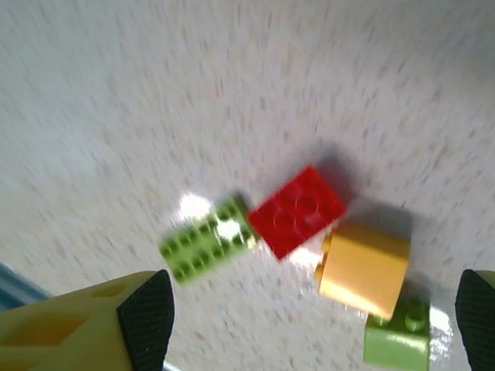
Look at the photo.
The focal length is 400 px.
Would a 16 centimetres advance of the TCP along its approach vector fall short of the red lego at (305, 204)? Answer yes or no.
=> No.
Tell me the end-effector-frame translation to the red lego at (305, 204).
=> Left: 0.3 centimetres; down: 5.1 centimetres; forward: 10.6 centimetres.
